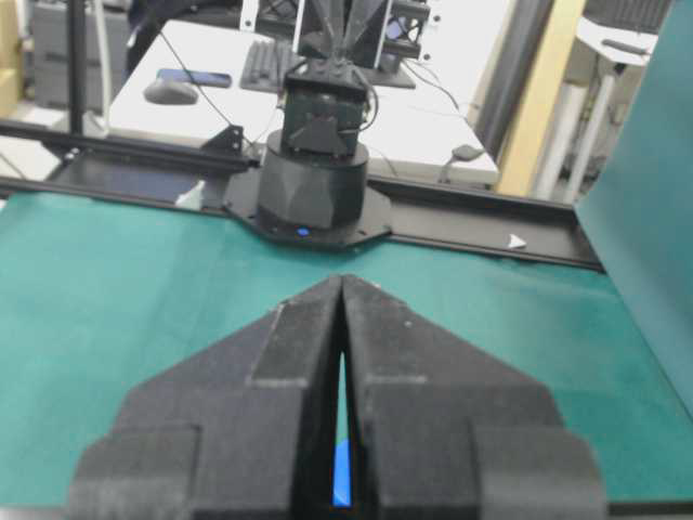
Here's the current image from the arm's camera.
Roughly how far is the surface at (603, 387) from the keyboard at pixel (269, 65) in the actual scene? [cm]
~96.8 cm.

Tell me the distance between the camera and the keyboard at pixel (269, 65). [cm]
~134.3 cm.

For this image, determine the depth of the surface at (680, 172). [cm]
~61.2 cm.

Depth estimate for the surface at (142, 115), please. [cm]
~103.4 cm.

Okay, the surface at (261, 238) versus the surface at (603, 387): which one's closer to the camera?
The surface at (603, 387).

